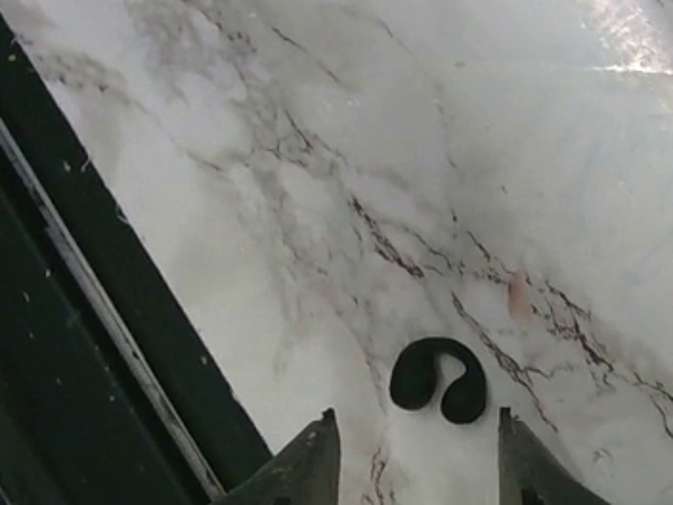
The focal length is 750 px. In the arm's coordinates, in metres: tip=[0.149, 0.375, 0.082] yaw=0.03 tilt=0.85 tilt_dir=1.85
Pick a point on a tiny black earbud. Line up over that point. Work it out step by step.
Tiny black earbud: at (415, 373)
Spot straight below the gripper: (485, 400)
Gap right in the image: about -0.019 m
Gap up in the image: about 0.008 m
Image right, in the arm's axes = (cos(yaw), sin(yaw)) = (cos(0.03), sin(0.03)) = (1.000, 0.030)
Image up, in the arm's axes = (-sin(yaw), cos(yaw)) = (-0.030, 1.000)
Move = gap right * image right + gap up * image up = -0.019 * (1.000, 0.030) + 0.008 * (-0.030, 1.000) = (-0.019, 0.007) m
Goal = tip + move = (0.149, 0.375) + (-0.019, 0.007) = (0.130, 0.382) m
Distance to move = sqrt((-0.019)^2 + 0.007^2) = 0.02025 m
Lined up before the move (within 0.02 m)? 0.02025 >= 0.02, so no
